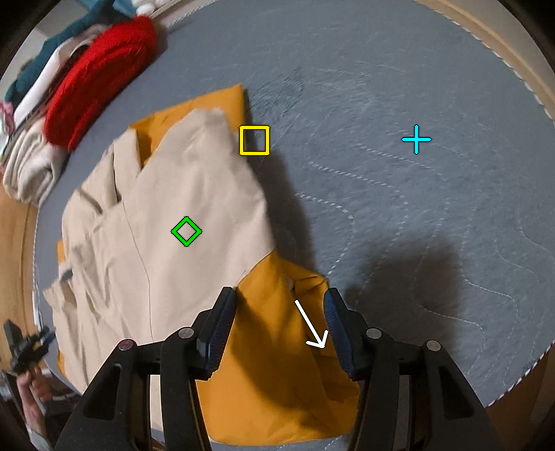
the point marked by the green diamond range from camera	148 mm
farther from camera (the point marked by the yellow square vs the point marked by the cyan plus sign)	the point marked by the yellow square
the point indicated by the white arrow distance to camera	137 mm
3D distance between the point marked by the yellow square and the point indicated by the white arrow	204 mm
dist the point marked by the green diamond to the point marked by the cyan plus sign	221 mm
